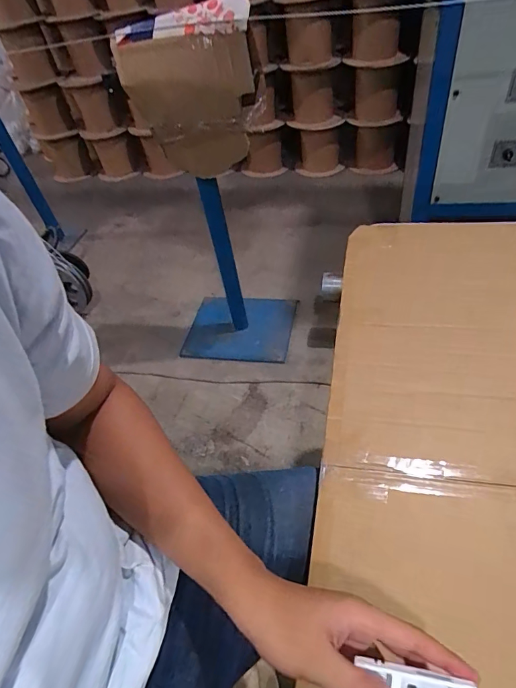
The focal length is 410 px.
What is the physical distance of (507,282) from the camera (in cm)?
73.1

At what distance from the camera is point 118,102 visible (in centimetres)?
249.1

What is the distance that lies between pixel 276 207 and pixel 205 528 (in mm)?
2323

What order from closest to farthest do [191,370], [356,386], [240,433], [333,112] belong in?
1. [356,386]
2. [240,433]
3. [191,370]
4. [333,112]

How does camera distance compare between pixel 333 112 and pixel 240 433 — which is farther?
pixel 333 112

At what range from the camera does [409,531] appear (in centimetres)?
45.3

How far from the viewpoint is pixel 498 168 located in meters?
1.277

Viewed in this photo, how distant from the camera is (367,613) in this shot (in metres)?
0.297

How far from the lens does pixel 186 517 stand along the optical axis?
363mm

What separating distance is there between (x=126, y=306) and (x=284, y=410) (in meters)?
1.054

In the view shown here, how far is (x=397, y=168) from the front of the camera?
2.607m

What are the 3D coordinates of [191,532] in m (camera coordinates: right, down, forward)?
(-0.058, 0.167, 0.357)

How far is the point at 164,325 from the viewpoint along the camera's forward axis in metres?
1.879

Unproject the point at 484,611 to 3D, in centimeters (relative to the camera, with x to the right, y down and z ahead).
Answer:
(22.7, 26.9, 38.5)

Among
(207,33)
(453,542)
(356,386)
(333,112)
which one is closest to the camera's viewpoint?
(453,542)

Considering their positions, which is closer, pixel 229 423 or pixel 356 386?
pixel 356 386

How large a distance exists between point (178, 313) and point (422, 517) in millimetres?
1577

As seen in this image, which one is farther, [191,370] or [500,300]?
[191,370]

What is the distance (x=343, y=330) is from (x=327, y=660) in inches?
19.20

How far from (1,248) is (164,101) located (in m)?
1.049

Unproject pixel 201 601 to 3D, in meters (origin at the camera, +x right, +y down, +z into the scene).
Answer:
(-0.055, 0.255, 0.396)

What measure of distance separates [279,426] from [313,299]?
0.701 metres

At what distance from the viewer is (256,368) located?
161.8 centimetres
